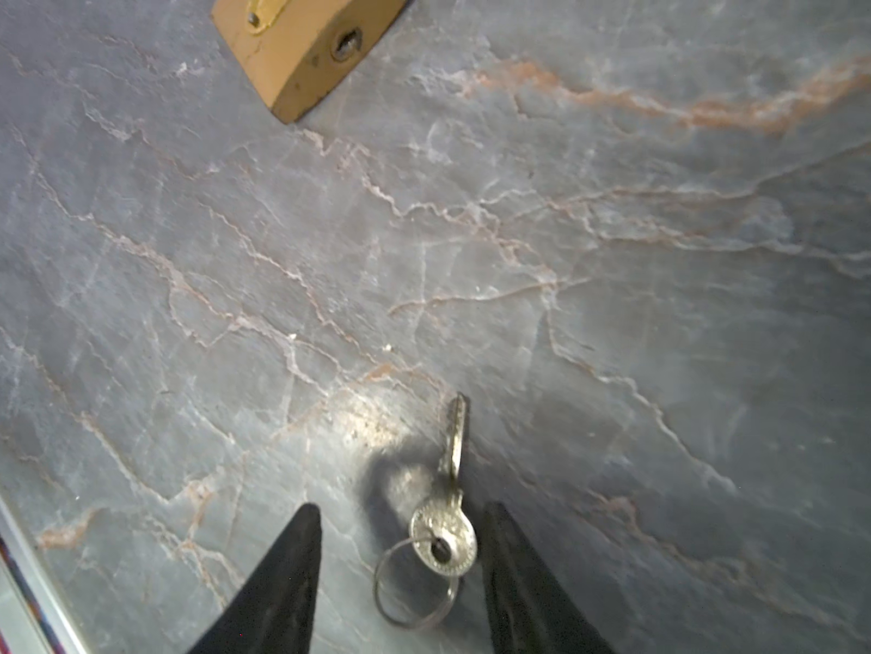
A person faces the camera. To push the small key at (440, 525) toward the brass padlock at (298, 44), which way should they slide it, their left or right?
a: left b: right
b

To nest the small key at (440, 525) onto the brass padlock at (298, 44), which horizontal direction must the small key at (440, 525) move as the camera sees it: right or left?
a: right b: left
b

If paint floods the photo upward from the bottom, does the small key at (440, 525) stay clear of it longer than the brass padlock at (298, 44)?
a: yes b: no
b

